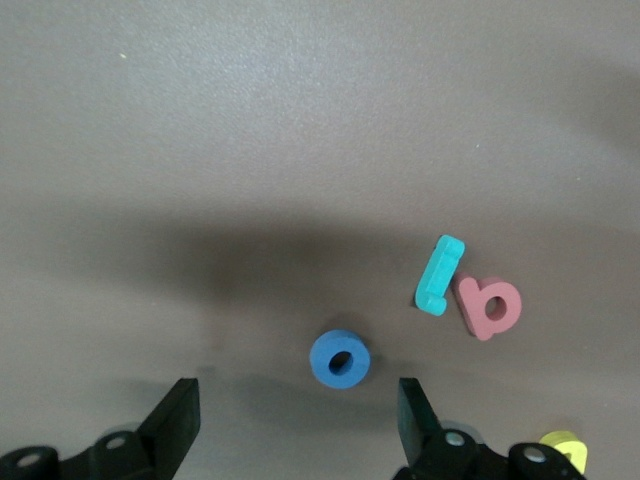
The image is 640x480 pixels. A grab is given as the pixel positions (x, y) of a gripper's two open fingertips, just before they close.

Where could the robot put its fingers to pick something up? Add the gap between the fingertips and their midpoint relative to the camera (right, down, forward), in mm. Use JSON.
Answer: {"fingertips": [[286, 374], [388, 335]], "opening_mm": 47, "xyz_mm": [6, 47, 165]}

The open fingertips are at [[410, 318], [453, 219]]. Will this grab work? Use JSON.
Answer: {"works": true}

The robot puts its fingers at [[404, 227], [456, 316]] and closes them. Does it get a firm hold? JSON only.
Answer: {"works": false, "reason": "blocked"}

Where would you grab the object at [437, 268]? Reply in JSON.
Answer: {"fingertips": [[407, 325], [466, 216]]}

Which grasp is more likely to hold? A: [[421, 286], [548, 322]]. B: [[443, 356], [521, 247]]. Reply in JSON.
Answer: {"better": "B", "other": "blocked"}

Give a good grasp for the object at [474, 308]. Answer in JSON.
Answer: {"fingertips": [[449, 347], [513, 256]]}

